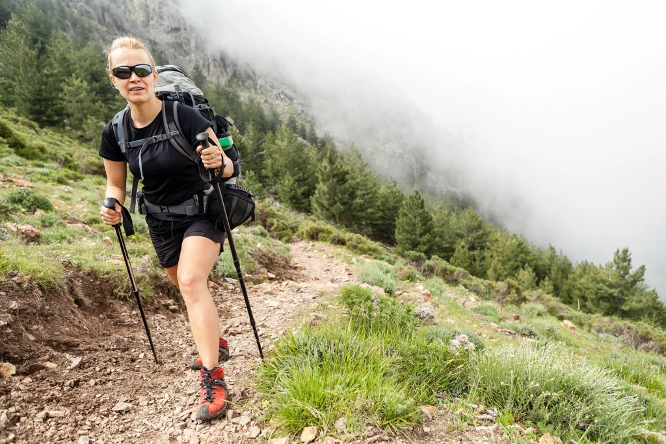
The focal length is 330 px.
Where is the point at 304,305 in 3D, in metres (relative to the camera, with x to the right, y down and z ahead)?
(-0.46, 1.32, 5.22)

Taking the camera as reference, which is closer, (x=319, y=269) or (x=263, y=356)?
(x=263, y=356)

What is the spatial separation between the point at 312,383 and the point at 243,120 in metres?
83.0

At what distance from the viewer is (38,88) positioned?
106 feet

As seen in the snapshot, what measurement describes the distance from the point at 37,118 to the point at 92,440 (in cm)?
4254

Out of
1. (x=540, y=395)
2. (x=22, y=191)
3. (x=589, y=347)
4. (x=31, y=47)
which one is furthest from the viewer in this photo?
(x=31, y=47)

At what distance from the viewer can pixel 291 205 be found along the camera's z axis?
3972 centimetres

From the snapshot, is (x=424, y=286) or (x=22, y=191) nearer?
(x=22, y=191)

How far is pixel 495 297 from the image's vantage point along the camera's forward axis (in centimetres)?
1453

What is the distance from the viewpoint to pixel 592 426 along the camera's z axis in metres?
2.24

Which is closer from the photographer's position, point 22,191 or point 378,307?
point 378,307

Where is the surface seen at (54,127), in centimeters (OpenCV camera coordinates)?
(-2890, -977, 3434)

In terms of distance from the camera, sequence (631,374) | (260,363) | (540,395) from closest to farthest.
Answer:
(540,395) < (260,363) < (631,374)

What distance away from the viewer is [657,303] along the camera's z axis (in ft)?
135

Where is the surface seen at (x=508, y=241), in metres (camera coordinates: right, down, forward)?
(29.86, 3.38, 56.28)

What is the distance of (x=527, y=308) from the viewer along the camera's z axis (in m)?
13.0

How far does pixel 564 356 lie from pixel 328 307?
8.79ft

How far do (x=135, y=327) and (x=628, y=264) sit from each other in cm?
5541

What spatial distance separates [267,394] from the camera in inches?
93.5

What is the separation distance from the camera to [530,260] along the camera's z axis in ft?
181

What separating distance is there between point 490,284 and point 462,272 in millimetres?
1584

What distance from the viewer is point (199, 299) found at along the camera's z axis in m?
2.53

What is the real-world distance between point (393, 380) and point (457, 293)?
9.69 meters
